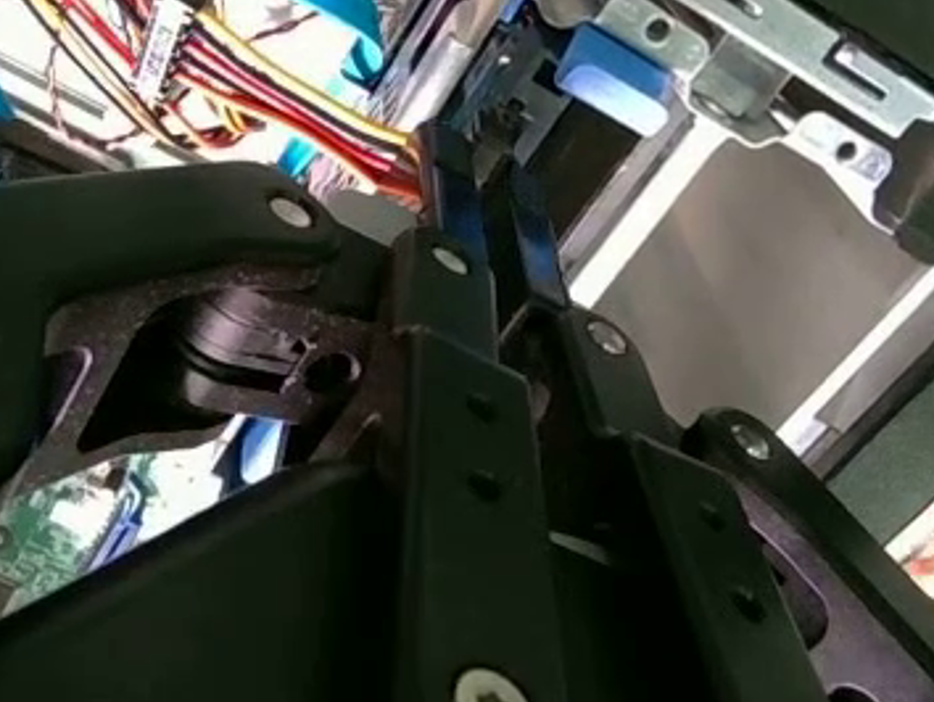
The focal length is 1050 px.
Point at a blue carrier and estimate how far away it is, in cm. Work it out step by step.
Position in the image: (613, 72)
Edge pixels: (565, 50), (666, 107)
Apparent size = sqrt((666 - 565)^2 + (107 - 50)^2) = 116 px
Physical size: about 1.7 cm
Depth = focal length * physical size / apparent size = 1050 * 1.7 / 116 = 15.4 cm
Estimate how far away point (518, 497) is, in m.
0.084
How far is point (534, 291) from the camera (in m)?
0.130
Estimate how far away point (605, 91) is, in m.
0.151
